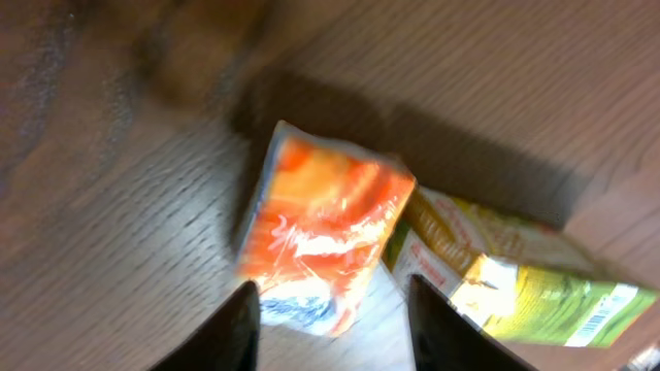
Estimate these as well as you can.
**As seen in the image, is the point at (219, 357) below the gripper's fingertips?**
yes

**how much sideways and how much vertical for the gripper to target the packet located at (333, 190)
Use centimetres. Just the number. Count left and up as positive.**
(-0.2, 2.5)

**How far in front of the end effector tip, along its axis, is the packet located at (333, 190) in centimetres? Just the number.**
2.5

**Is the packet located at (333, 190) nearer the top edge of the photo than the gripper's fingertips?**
yes

